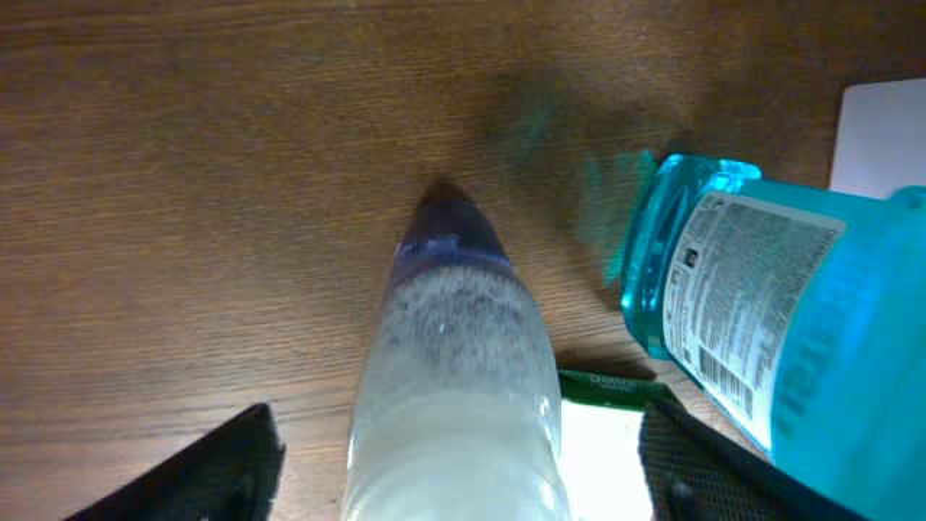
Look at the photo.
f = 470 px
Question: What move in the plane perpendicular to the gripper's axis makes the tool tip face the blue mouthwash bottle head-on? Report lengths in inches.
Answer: right by 3.1 inches; up by 0.7 inches

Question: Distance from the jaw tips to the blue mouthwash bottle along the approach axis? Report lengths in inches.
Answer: 1.4 inches

